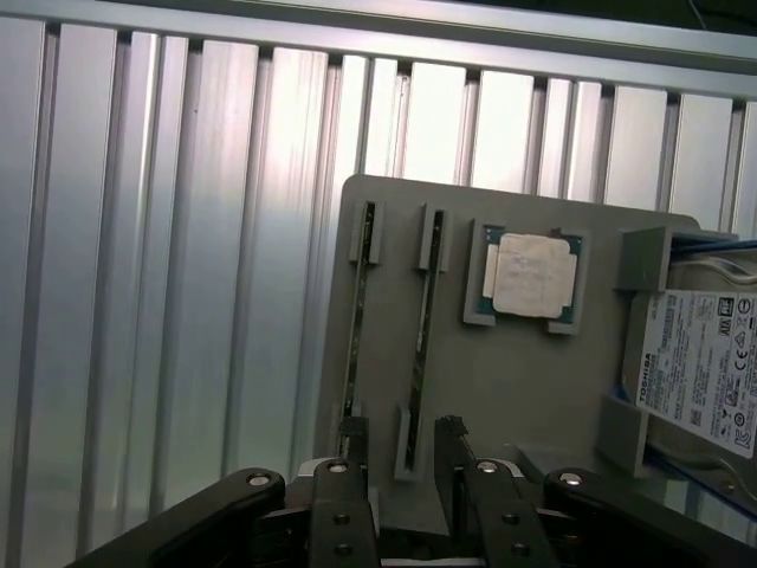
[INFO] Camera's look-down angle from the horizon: 88 degrees
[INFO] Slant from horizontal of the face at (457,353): 1 degree
